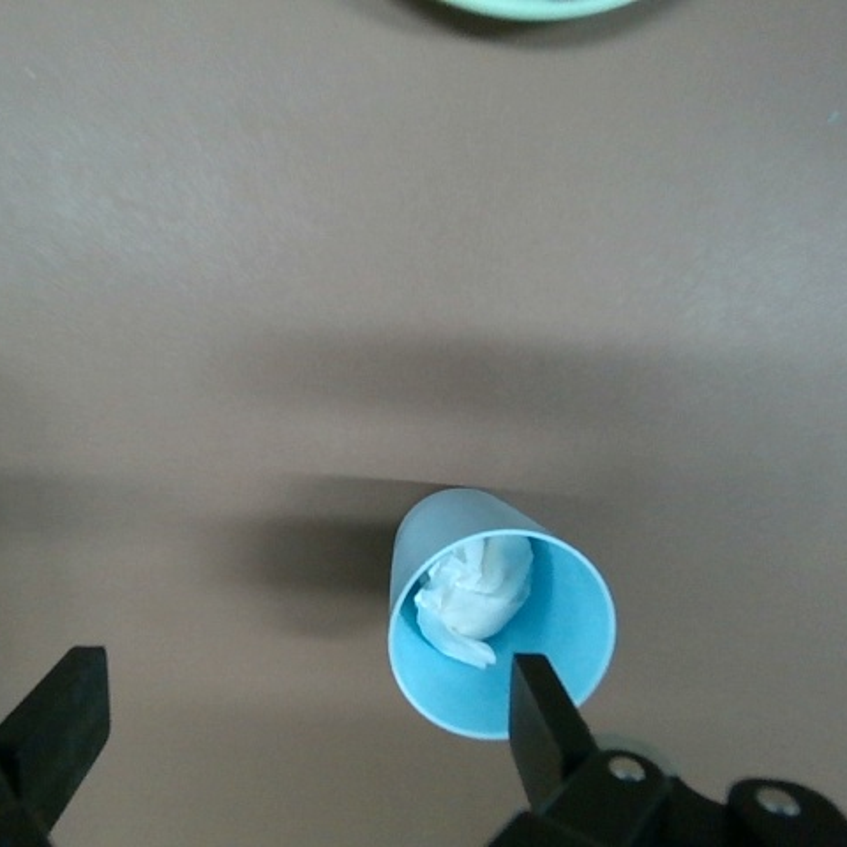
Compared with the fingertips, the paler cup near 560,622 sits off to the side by 8.9 cm right.
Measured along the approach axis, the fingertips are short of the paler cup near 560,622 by 9.5 cm.
